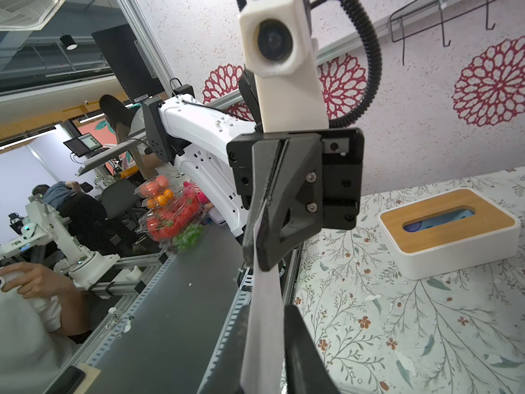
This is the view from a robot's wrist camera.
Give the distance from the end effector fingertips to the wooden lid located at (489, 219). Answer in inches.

17.7 inches.

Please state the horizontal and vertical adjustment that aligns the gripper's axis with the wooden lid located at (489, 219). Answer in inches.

Right: 14.1 inches, down: 4.3 inches.

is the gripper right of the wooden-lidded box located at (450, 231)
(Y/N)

N.

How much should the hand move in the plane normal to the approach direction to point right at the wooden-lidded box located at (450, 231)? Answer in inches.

Right: 12.0 inches, down: 5.3 inches.

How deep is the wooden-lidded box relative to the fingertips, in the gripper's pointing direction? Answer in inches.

9.7 inches.

